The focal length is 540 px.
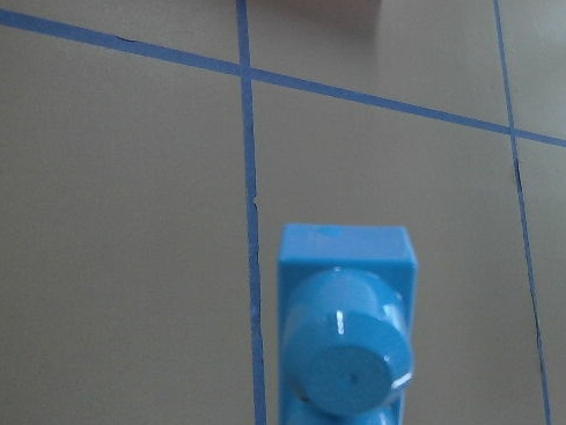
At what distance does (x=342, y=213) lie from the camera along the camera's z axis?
18.34 inches

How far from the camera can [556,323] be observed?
658 millimetres

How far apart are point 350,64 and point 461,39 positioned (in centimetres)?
20.1

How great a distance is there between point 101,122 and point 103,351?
0.14m

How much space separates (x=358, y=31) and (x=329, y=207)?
0.595ft

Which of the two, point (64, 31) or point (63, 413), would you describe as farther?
point (64, 31)

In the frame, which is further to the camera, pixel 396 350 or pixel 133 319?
pixel 133 319

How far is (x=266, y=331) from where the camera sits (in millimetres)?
402

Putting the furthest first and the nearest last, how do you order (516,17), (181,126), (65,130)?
1. (516,17)
2. (181,126)
3. (65,130)

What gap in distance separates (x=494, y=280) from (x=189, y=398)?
380mm

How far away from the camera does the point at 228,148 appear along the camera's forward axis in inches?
15.92

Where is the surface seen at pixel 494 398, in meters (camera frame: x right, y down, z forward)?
(0.221, 0.195, 0.561)

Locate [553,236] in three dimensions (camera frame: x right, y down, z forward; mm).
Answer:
(350, 31, 686)

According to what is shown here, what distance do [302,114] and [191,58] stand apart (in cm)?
10.6

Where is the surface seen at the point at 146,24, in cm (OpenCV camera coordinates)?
(-9.6, -13.2, 37.8)

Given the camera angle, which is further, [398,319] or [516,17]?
[516,17]

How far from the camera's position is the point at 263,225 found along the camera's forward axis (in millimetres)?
415

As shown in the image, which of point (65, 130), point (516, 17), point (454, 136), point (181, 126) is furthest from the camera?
point (516, 17)

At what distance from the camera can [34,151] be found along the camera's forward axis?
323 millimetres

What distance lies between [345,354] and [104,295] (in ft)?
0.83

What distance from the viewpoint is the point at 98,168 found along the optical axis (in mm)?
344

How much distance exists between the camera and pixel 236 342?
38.7 cm

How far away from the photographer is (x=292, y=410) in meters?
0.13
